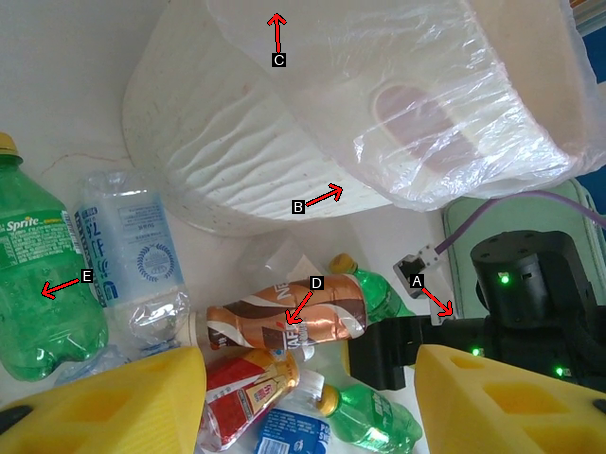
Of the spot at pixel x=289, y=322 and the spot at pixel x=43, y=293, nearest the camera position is the spot at pixel x=43, y=293.
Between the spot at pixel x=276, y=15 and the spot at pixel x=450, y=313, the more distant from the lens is the spot at pixel x=450, y=313.
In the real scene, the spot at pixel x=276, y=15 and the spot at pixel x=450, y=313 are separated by 29 cm, point to point.
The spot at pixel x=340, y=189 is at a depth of 24 cm.
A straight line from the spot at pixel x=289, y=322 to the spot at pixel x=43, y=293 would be 17 cm long.
